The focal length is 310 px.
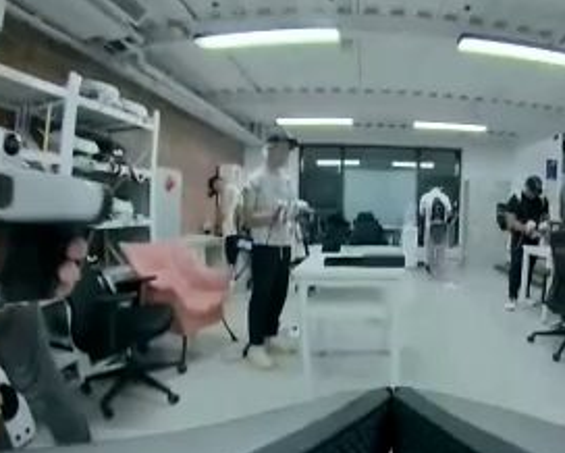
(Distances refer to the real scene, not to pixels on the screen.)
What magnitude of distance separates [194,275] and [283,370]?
3.822ft

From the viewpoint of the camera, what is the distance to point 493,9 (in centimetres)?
196.2

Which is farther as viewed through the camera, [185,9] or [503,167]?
[503,167]

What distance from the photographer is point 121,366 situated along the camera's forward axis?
1998mm

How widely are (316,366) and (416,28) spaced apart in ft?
9.602

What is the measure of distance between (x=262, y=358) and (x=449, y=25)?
318.4 cm

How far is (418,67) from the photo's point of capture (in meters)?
3.325

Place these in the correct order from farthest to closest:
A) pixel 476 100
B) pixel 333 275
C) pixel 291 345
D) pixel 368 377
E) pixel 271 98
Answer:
pixel 271 98 > pixel 476 100 > pixel 291 345 > pixel 368 377 > pixel 333 275

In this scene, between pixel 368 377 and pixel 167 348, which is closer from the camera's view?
pixel 368 377

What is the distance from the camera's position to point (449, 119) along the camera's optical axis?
13.290 ft

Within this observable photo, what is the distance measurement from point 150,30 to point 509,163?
5156mm

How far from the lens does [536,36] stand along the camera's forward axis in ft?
6.784

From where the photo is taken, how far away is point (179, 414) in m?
1.708

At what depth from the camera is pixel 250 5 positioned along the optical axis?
262.2cm

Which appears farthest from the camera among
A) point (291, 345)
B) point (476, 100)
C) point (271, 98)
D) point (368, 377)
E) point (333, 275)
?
point (271, 98)

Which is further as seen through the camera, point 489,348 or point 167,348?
point 167,348

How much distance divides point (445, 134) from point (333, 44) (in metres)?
2.382

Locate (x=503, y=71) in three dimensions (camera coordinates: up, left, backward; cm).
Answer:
(194.2, -248.0, -290.1)

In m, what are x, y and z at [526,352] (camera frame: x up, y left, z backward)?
(-1.008, -1.817, -1.816)

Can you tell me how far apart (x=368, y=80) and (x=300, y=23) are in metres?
1.591

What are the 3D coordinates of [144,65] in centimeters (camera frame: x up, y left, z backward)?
(157.8, 146.3, -311.3)

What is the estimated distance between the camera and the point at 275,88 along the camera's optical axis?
451.3 cm

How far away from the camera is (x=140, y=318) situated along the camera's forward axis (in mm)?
1919
